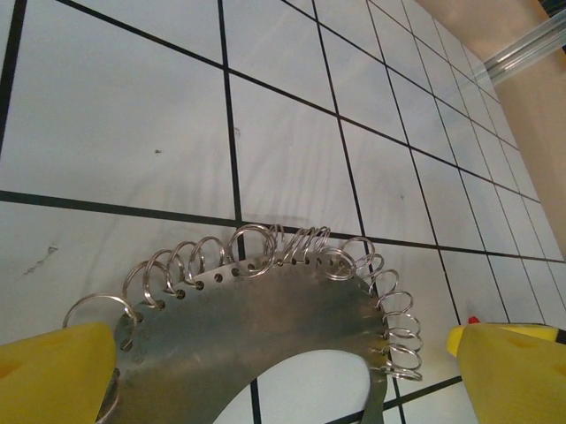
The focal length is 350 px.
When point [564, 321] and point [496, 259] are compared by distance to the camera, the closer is point [496, 259].
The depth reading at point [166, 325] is 13 centimeters.
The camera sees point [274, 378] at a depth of 16 centimeters.
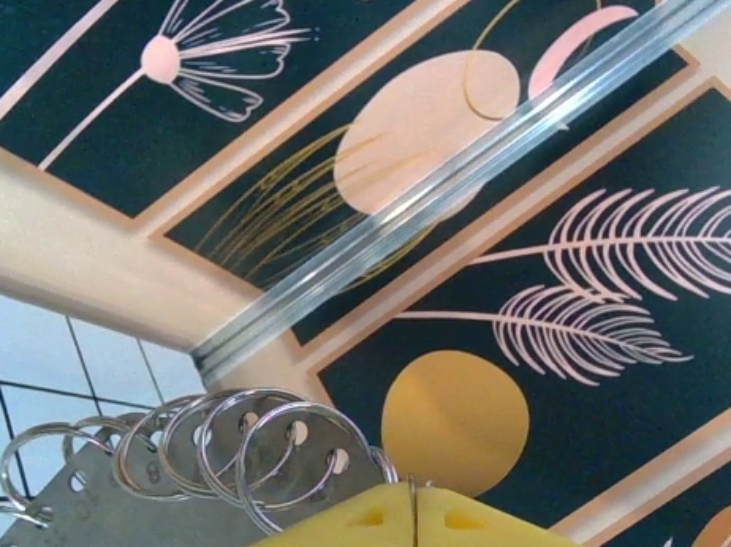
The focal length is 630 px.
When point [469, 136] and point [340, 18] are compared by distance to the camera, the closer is point [340, 18].
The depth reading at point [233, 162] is 62 centimeters.
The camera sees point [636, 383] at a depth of 67 centimeters.
